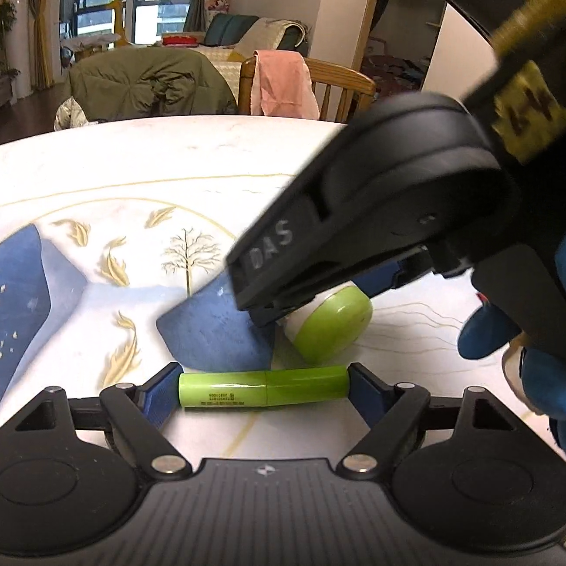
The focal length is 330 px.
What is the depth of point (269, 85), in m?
0.830
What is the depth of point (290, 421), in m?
0.155
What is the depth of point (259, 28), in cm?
163.3
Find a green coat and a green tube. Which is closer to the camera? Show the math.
Green coat: at (124, 83), depth ≈ 81.4 cm
Green tube: at (317, 384), depth ≈ 13.8 cm
Depths: 13.8 < 81.4
Closer: green tube
